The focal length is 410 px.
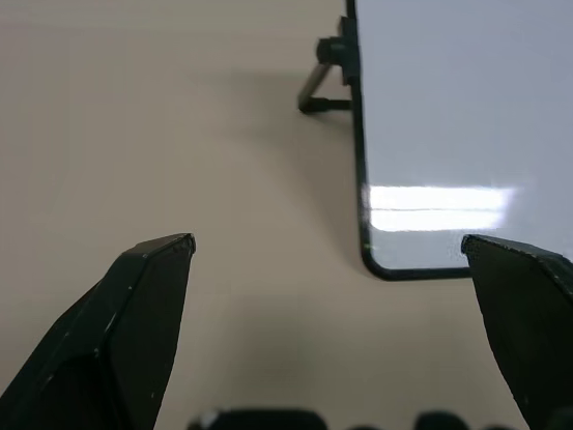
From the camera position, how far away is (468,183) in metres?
0.191

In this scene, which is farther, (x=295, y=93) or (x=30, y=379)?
(x=295, y=93)

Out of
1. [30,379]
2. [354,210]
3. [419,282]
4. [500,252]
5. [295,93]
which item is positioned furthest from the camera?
[295,93]

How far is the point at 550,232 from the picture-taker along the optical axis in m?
0.191

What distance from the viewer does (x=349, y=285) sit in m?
0.178

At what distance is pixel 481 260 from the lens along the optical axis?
3.74 inches

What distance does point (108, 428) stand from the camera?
0.066 meters

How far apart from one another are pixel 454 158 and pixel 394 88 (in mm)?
44

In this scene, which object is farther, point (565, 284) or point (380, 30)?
point (380, 30)

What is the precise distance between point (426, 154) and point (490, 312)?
11.6 centimetres

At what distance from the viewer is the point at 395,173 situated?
7.42 inches

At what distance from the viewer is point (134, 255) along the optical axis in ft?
0.252

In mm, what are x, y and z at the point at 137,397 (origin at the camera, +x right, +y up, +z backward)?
(-25, -31, -69)

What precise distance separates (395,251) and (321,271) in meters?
0.034

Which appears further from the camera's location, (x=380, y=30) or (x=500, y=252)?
(x=380, y=30)

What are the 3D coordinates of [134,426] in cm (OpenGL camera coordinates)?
(-2.5, -3.5, -6.7)

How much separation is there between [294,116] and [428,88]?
0.090 metres

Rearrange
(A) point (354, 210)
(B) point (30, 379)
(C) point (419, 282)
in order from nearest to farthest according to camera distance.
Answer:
1. (B) point (30, 379)
2. (C) point (419, 282)
3. (A) point (354, 210)

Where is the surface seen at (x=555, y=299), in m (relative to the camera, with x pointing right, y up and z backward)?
(0.046, -0.015, -0.068)

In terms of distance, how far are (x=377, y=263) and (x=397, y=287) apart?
0.044 ft

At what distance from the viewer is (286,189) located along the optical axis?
21.9 centimetres

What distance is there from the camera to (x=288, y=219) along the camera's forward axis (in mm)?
203

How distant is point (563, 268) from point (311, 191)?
0.154 metres
